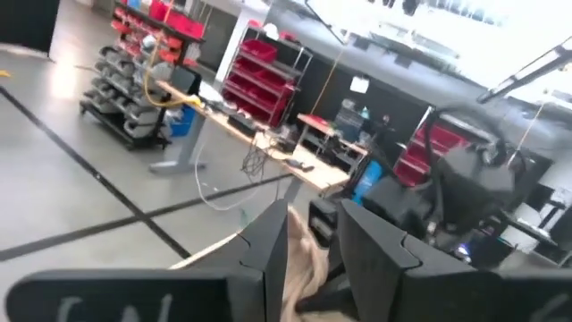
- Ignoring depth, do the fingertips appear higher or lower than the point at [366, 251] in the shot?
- Higher.
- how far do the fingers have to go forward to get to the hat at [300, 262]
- Roughly 109mm.
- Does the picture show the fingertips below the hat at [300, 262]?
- No.
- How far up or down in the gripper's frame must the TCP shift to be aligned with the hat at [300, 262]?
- Down: 109mm.
